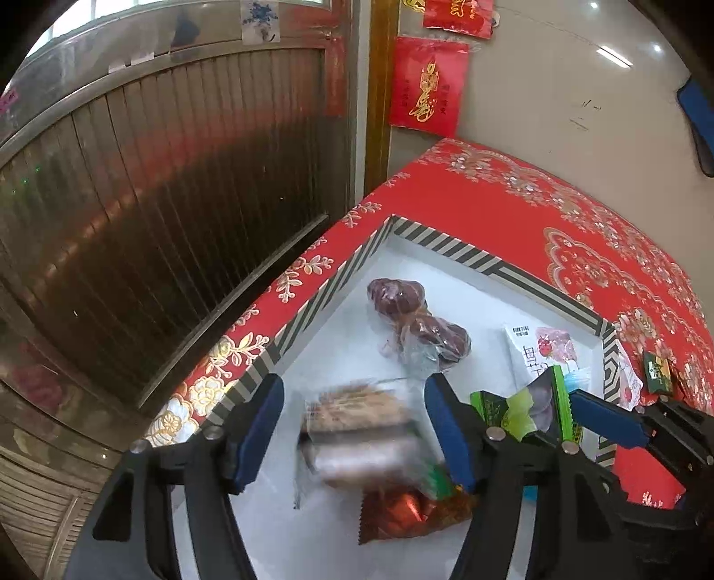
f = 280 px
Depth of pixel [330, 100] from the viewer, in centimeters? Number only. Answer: 45.1
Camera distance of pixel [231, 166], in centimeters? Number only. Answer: 34.7
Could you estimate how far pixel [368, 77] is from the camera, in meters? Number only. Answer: 0.454
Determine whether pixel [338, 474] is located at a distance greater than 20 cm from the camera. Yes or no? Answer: no
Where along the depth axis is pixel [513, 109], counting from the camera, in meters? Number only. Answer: 0.420
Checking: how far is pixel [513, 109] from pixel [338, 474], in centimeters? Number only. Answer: 71.4
